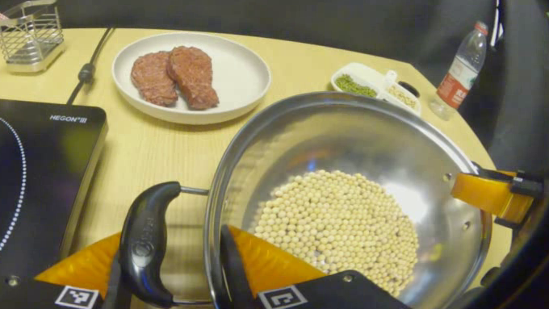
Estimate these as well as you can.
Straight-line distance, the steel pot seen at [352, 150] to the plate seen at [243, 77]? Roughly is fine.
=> Approximately 195 millimetres
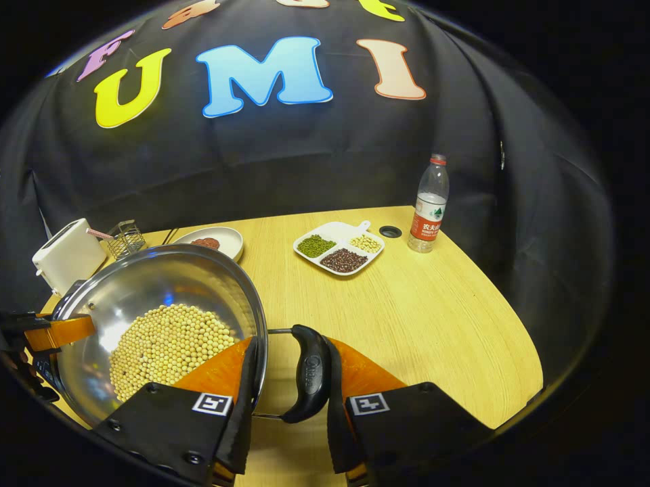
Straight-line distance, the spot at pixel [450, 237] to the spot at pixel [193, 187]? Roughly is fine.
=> Approximately 901 millimetres
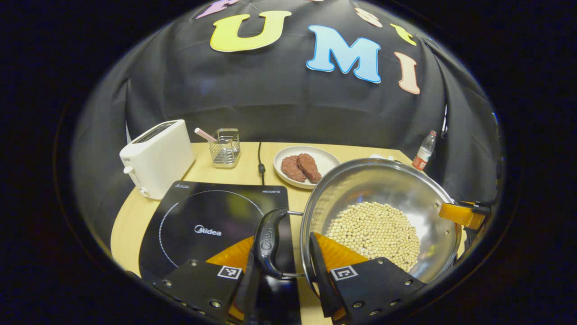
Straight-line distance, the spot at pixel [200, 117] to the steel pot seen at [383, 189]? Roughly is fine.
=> Approximately 693 millimetres
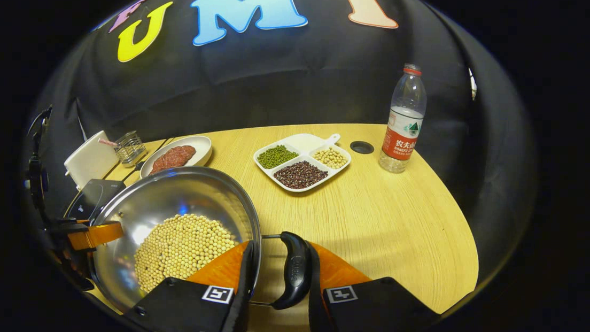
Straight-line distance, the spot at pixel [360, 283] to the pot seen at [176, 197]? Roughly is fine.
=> Approximately 272 millimetres
